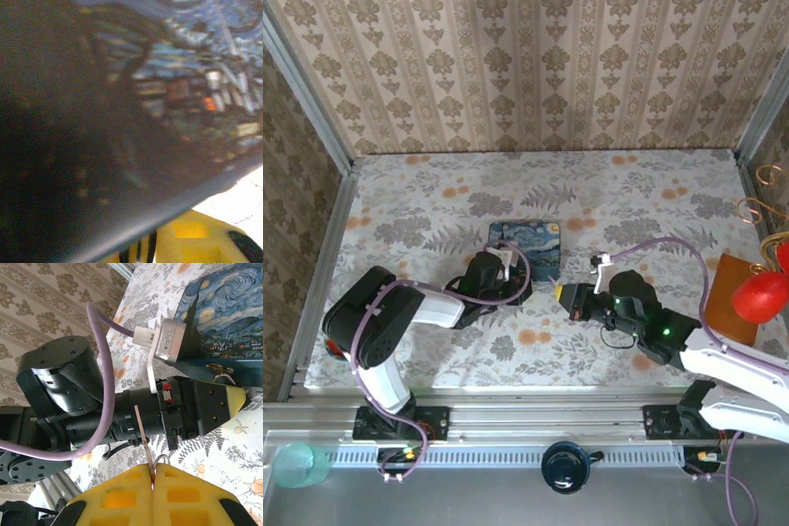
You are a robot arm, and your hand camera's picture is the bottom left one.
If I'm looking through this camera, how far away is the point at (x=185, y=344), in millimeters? I'd say 256 mm.
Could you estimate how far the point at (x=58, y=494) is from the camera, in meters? 0.540 m, roughly.
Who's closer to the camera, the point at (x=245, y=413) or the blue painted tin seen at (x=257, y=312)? Looks like the blue painted tin seen at (x=257, y=312).
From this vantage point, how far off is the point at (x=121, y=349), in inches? 22.5 in from the camera.
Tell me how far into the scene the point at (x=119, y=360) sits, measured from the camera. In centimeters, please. I'd say 55.3 cm.
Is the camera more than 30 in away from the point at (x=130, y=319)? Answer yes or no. no
